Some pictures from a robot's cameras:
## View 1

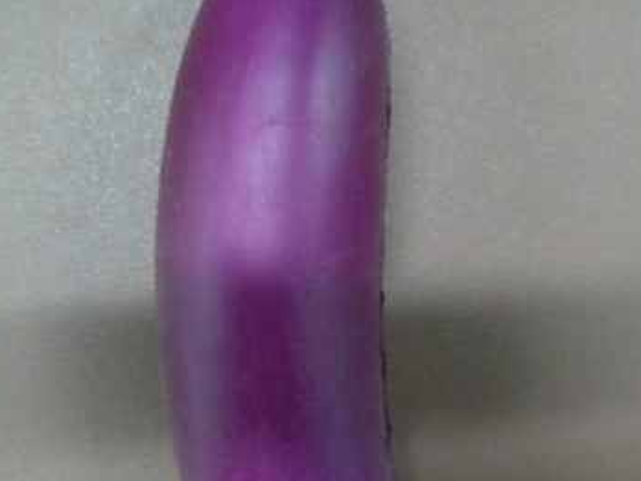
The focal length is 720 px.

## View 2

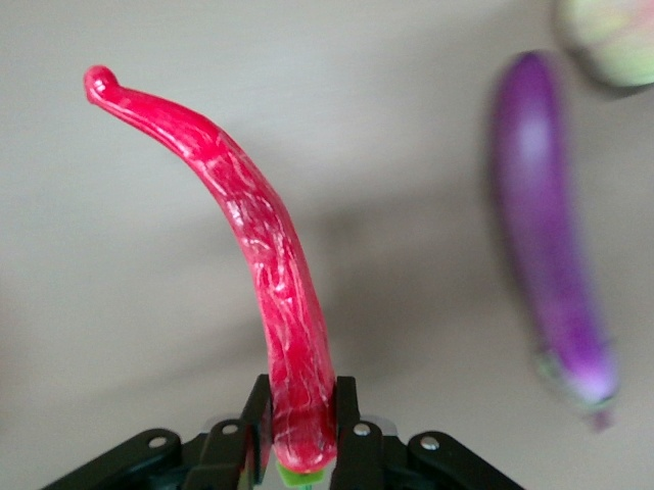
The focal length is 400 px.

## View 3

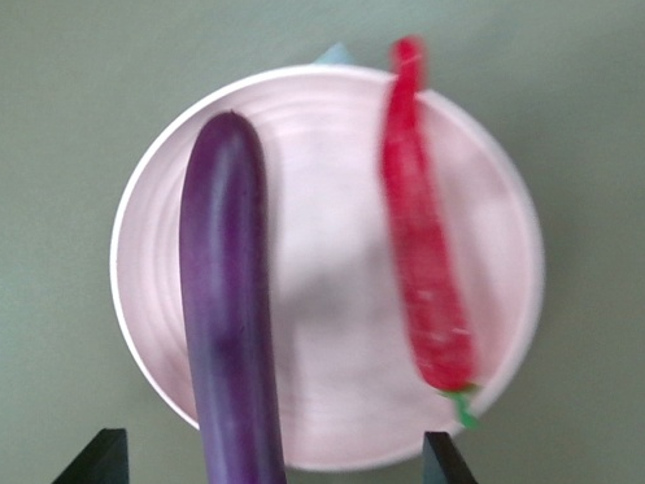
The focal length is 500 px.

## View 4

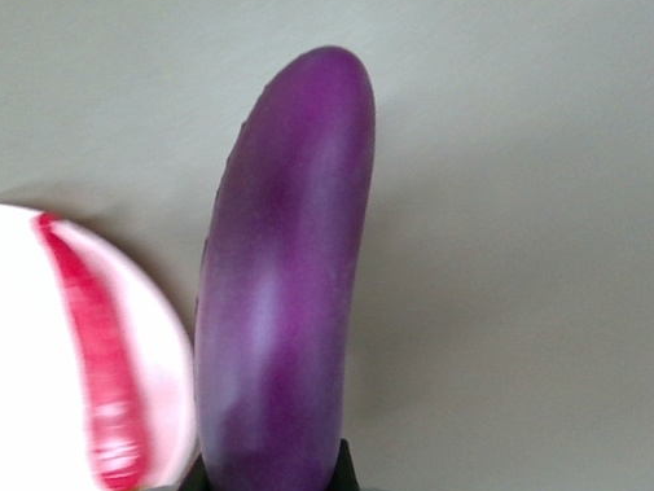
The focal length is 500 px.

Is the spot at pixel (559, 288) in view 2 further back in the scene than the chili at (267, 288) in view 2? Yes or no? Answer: Yes.
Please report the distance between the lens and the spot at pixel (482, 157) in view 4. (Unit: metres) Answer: 0.260 m.
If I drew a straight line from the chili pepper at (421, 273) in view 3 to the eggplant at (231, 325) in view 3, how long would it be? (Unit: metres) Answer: 0.088 m.
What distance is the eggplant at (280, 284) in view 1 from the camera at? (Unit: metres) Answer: 0.100 m.
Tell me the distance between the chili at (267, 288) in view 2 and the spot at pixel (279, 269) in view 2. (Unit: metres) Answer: 0.007 m.
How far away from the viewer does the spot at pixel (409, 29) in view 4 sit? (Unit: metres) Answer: 0.247 m.
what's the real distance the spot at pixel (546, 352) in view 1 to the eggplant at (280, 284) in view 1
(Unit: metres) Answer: 0.079 m.
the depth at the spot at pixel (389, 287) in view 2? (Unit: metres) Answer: 0.254 m.
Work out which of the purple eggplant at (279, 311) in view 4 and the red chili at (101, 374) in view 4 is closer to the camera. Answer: The purple eggplant.
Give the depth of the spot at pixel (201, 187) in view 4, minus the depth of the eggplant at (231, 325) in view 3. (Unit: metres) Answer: 0.039 m.
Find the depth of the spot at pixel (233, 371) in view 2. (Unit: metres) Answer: 0.258 m.
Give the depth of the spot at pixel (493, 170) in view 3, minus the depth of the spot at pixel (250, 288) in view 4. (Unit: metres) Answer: 0.127 m.
